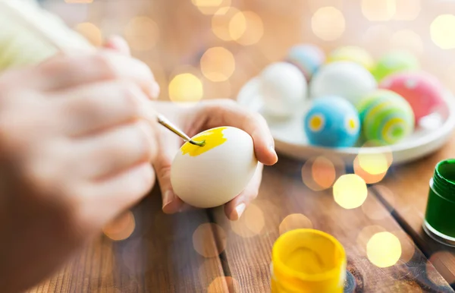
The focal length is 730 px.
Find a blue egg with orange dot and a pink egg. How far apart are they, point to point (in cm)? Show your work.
Blue egg with orange dot: at (332, 123), depth: about 54.6 cm
Pink egg: at (416, 91), depth: about 59.1 cm
Difference in the image plane: about 8.0 cm
Depth difference = 59.1 - 54.6 = 4.5 cm
Straight-line distance = sqrt(difference in the image plane^2 + depth difference^2) = sqrt(8.0^2 + 4.5^2) = 9.2 cm
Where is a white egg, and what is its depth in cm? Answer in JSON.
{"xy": [214, 167], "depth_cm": 43.8}
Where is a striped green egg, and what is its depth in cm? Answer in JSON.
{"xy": [385, 117], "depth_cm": 55.4}
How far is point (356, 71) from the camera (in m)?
0.613
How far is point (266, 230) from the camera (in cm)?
47.7
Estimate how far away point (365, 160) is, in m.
0.536
